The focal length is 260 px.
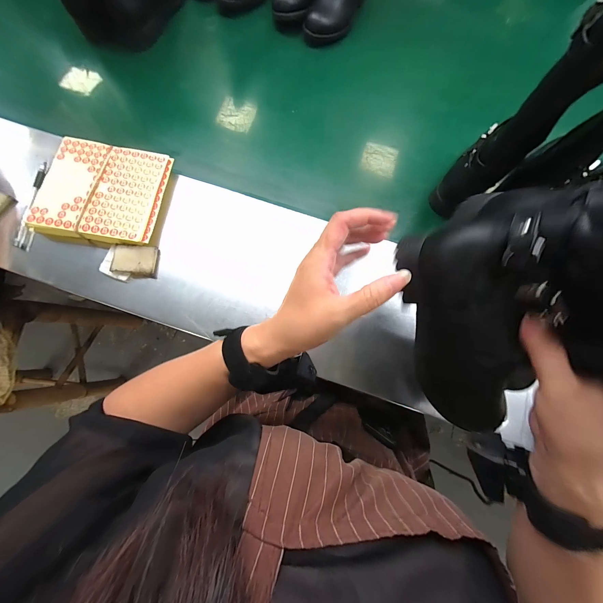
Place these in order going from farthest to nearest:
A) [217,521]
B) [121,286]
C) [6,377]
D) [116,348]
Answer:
[116,348] → [6,377] → [121,286] → [217,521]

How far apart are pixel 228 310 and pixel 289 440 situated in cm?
23.0

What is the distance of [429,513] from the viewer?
0.185 m

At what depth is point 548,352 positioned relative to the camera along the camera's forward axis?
0.623 feet

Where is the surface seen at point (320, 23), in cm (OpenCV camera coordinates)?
(3.9, -56.1, 53.1)

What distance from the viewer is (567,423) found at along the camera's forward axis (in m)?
0.184

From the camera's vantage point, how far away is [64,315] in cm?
76.7

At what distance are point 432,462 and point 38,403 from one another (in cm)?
101.8

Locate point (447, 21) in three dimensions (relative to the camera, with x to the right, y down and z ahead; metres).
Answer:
(0.445, -0.853, 0.803)

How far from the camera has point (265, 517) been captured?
15.7 cm

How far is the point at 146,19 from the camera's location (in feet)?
1.705

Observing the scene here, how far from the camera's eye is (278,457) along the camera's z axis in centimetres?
19.5

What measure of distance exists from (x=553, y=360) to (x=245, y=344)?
234 millimetres

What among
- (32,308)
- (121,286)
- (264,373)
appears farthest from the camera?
(32,308)

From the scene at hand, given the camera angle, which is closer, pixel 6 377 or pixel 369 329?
pixel 369 329

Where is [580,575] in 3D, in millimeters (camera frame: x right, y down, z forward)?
(220, 215, 207)

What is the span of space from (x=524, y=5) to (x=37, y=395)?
5.575ft

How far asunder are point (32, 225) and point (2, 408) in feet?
1.674

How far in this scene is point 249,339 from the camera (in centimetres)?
23.3

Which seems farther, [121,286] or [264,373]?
[121,286]

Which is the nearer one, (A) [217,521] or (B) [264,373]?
(A) [217,521]

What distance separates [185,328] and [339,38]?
0.702 m

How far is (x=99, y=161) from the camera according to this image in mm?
422
